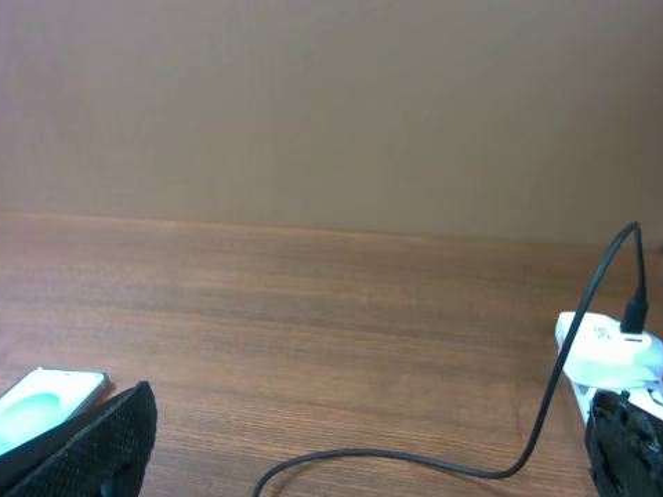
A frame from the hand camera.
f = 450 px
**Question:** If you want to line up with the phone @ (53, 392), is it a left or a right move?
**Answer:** left

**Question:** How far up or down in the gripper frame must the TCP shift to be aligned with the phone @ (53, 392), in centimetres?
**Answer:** 17.3 down

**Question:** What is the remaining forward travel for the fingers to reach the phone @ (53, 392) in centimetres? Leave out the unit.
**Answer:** 19.1

